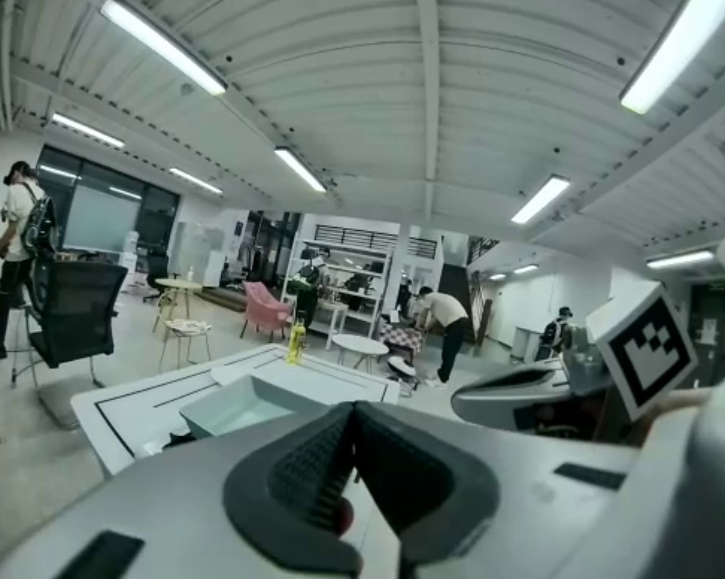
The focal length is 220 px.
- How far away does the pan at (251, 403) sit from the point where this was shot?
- About 328 mm.
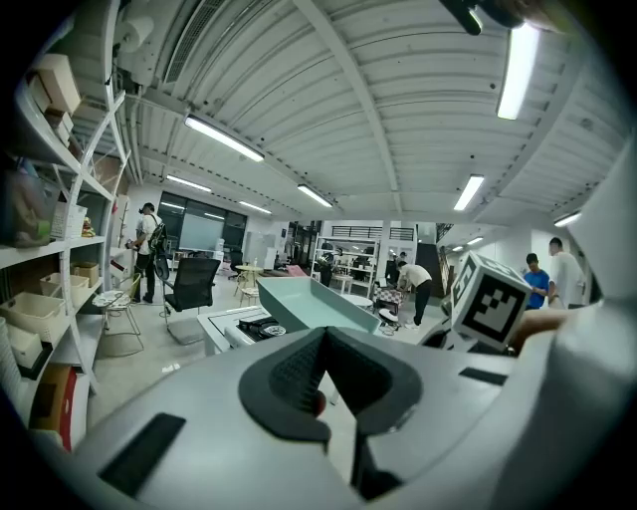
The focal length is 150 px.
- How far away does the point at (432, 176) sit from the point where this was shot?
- About 2161 mm.
